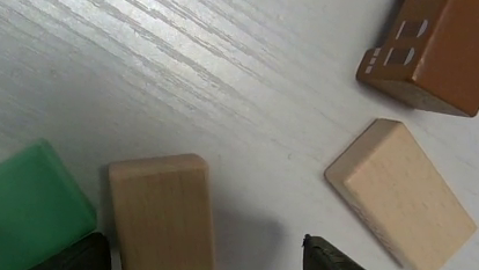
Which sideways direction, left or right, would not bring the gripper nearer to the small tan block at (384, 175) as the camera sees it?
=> Left.
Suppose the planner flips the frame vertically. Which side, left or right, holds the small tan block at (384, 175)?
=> Right.
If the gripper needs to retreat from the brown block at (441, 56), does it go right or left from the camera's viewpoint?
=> Left.
